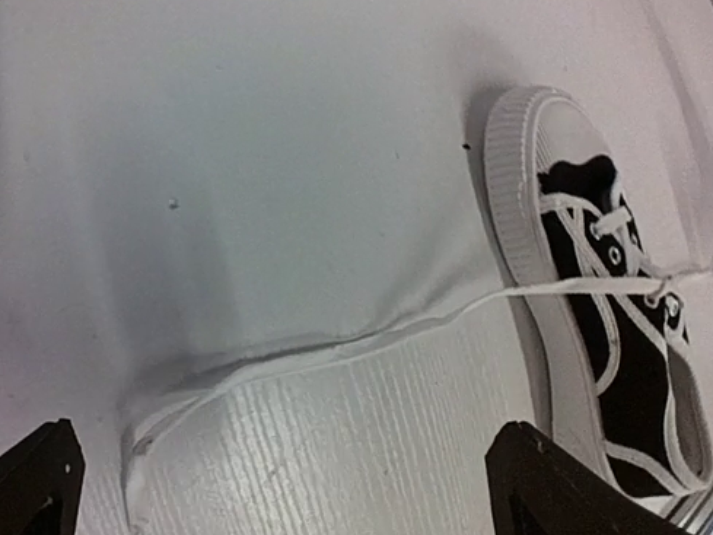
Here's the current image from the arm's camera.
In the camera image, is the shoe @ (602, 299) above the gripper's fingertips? Yes.
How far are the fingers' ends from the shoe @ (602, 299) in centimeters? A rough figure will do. The gap is 18 cm.
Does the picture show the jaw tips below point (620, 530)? No.
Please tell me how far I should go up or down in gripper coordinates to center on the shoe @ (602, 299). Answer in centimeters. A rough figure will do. It's 4 cm down.
